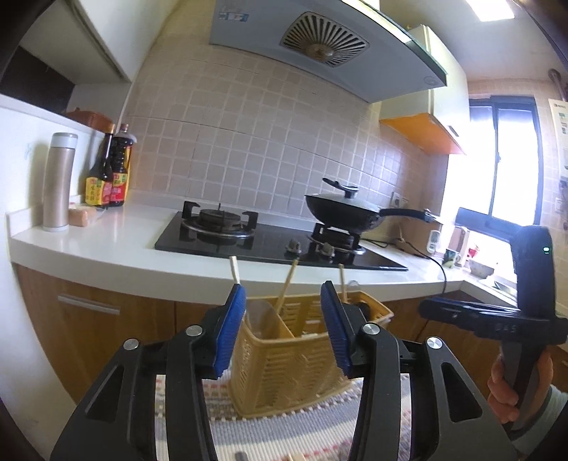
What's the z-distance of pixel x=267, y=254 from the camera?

Roughly 48.5 centimetres from the viewpoint.

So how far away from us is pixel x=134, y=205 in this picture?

I'd estimate 68.1 centimetres.

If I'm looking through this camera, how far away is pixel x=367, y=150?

Maybe 105.8 centimetres.

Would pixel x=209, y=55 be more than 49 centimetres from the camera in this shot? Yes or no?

yes

